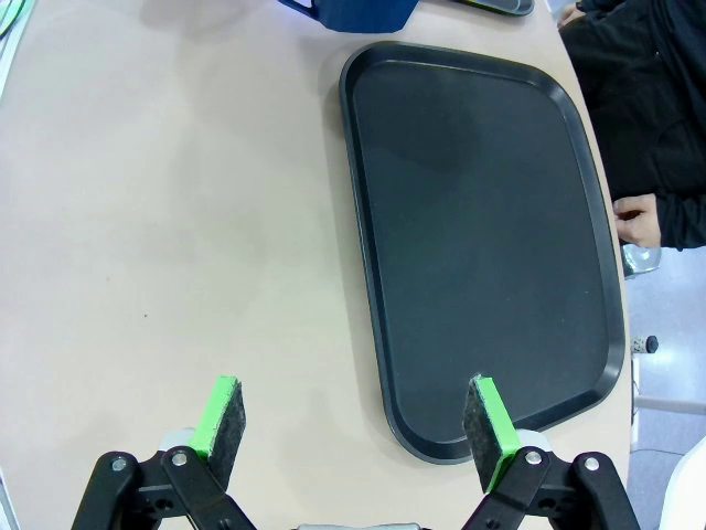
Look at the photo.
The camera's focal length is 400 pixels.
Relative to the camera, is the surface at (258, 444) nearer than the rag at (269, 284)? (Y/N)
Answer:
no rag visible
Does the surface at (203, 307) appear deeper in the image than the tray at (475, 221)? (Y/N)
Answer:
N
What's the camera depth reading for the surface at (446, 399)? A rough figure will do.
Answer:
29 cm
